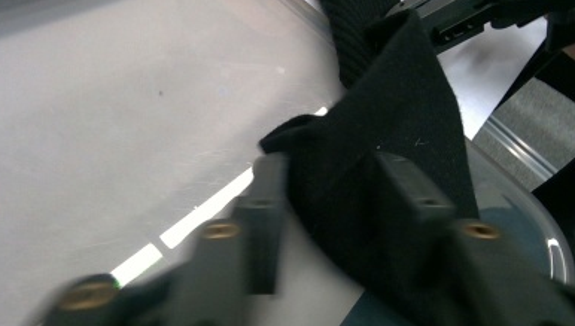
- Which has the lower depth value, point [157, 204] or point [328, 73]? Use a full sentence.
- Of the two, point [157, 204] and point [328, 73], the one nearest the camera is point [157, 204].
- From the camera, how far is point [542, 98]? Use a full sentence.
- Measured from the camera, point [542, 98] is 1312mm away.
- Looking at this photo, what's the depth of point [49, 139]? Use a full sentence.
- The estimated depth of point [49, 139] from the camera is 109mm.
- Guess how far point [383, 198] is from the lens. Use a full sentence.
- Along the camera's viewing axis, point [383, 198] is 90mm out.
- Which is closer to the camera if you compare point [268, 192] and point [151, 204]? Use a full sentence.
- In the comparison between point [268, 192] and point [151, 204], the closer to the camera is point [268, 192].
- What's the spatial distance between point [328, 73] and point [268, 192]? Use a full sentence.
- Going straight from point [328, 73] to point [268, 192] covers 93mm.
